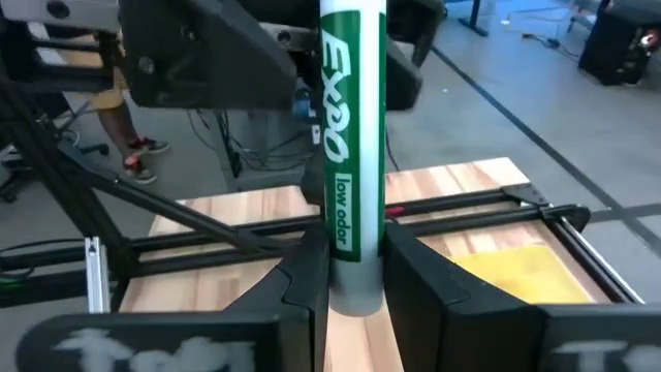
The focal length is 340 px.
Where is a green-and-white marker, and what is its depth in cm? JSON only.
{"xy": [352, 17], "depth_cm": 8.3}
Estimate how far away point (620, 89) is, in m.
2.753
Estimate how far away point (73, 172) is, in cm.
42.2
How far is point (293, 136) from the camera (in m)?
2.055
